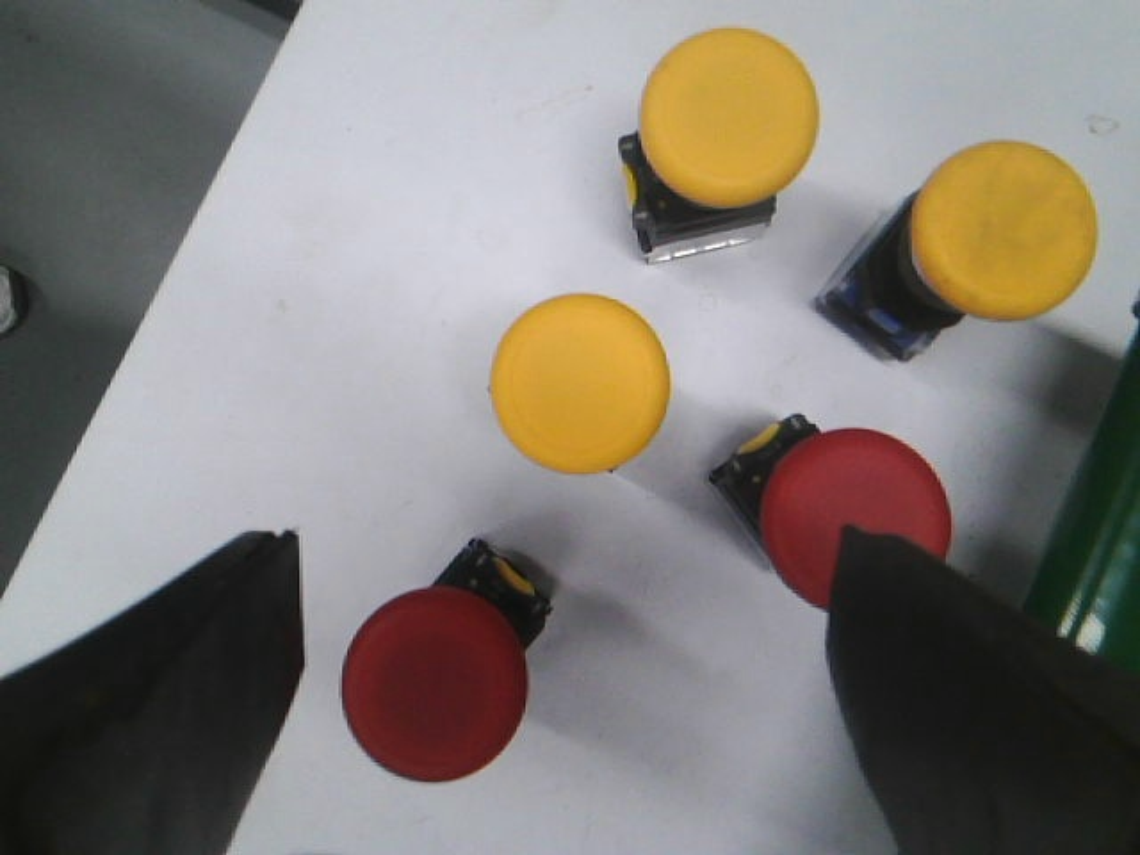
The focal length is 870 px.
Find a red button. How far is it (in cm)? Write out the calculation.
Location: (433, 684)
Edge pixels: (434, 586), (434, 781)
Size in pixels = 781 - 586 = 195 px
Actual size ≈ 3.9 cm
Distance = focal length · actual size / size in pixels = 870 · 3.9 / 195 = 17.4 cm
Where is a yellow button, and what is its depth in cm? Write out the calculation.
Location: (579, 374)
Edge pixels: (580, 294), (580, 472)
Size in pixels = 472 - 294 = 178 px
Actual size ≈ 3.8 cm
Distance = focal length · actual size / size in pixels = 870 · 3.8 / 178 = 18.6 cm
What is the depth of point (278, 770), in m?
0.25
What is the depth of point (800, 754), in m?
0.25
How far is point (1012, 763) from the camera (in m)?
0.08
